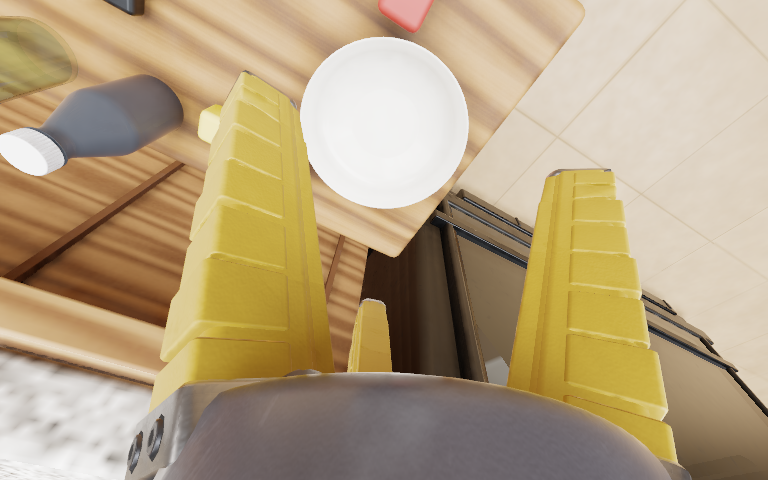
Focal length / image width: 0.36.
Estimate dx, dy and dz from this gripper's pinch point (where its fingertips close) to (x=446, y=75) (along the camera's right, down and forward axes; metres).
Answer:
(0.055, -0.155, 0.163)

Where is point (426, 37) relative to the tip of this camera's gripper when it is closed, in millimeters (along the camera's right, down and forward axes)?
(37, -206, 181)

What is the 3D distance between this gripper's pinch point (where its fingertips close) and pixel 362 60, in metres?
0.259

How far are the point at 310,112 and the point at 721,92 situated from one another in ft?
4.822

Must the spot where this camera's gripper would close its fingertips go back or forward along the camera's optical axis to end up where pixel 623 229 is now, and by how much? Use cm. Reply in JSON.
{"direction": "back", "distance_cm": 5.4}

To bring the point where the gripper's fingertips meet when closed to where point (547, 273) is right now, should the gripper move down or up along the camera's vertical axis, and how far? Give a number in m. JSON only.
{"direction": "down", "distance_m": 0.020}

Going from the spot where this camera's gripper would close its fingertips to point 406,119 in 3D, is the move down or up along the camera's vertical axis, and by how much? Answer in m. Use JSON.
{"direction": "up", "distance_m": 0.137}

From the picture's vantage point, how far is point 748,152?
44.68 inches

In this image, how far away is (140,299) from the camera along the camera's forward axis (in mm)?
540

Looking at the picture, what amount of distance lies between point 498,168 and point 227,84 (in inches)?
43.83

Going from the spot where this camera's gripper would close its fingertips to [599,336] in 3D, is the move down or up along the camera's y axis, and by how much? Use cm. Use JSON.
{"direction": "down", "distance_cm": 3.2}

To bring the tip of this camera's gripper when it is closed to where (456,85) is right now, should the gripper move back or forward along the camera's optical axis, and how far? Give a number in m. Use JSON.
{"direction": "forward", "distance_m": 0.163}

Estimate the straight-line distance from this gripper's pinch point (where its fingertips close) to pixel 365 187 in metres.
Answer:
0.278

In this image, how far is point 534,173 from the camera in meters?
1.242

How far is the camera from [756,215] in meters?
1.298

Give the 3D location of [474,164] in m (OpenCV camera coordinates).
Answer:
(0.379, -0.317, 1.234)

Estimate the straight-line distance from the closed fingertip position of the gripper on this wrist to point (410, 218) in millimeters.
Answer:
330

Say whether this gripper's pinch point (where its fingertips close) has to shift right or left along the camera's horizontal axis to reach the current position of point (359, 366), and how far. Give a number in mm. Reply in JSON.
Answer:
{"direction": "left", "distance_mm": 18}

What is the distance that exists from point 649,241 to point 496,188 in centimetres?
82.8

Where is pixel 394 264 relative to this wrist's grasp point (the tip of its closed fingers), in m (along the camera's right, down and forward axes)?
(0.027, 0.094, 0.859)
